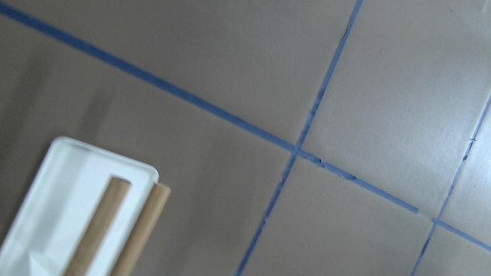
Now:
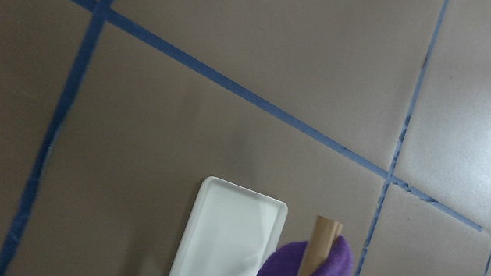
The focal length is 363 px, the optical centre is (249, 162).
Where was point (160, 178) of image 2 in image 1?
[4, 136]
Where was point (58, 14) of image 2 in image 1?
out of view
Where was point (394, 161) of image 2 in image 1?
[303, 135]
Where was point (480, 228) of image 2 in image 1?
[416, 210]
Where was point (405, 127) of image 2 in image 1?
[318, 101]
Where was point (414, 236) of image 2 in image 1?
[328, 213]
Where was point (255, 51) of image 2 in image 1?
[118, 10]
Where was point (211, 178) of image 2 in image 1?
[64, 139]
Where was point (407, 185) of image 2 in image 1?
[319, 160]
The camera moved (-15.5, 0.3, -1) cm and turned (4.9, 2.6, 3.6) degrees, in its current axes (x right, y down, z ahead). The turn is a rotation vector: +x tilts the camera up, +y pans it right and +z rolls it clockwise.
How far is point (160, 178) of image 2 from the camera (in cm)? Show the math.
Match in image 1: (4, 136)
Lens distortion: small
Corrected for the turn = (4, 136) rotated by (-4.9, -2.6, -3.6) degrees = (-21, 183)
Disparity in x = -21 - 160 = -181 px
Pixels from centre = -21 - 249 = -270 px
Depth = (focal length * move right - pixels from centre * move ahead) / disparity = (363 * (-15.5) - (-270) * (-1)) / (-181) = (-5626.5 - 270) / (-181) = -5896.5 / (-181) = 32.6 cm
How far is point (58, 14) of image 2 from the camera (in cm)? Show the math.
Match in image 1: out of view, so can't triangulate
Estimated depth ~ 26.3 cm
